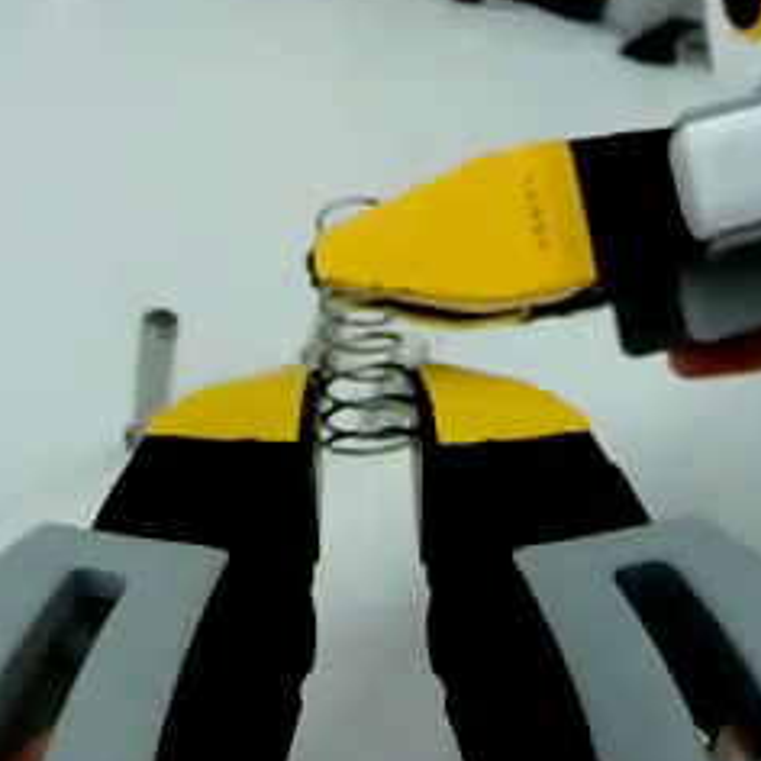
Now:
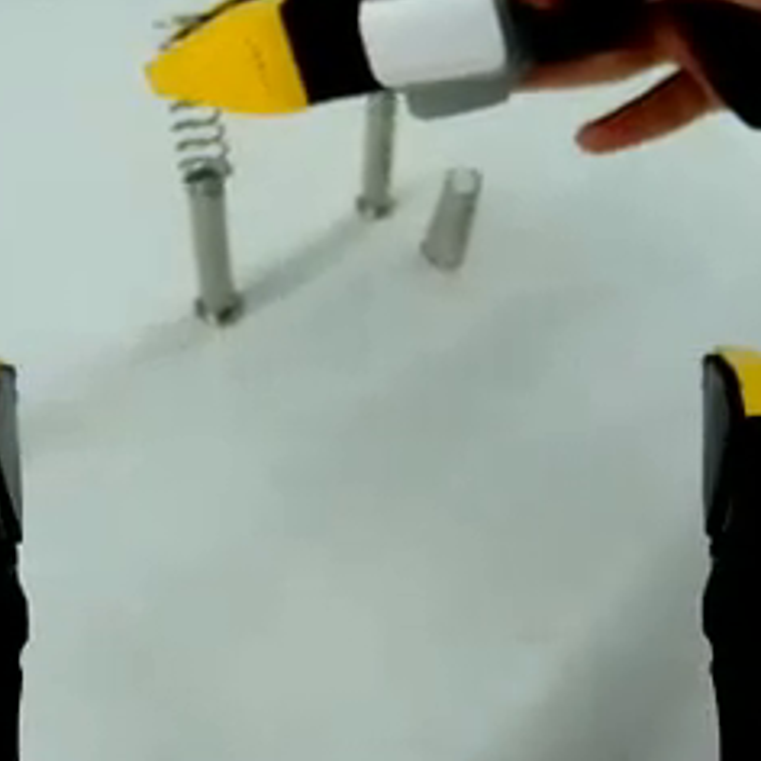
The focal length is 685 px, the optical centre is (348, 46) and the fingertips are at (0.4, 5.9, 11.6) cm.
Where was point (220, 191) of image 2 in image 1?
[173, 335]
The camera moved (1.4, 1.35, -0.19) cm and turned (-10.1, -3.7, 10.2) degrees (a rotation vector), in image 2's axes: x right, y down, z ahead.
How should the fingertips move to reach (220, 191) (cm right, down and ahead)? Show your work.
In image 1: (173, 335)
Lens distortion: too large to triangulate
Estimated depth: about 20.0 cm
Right of the camera: about -3.8 cm
Down from the camera: about 4.4 cm
From the fingertips = (right, down, depth) - fingertips = (-3.8, 4.4, 20.0) - (0.4, 5.9, 11.6) = (-4.2, -1.5, 8.4) cm
Between the fingers? no
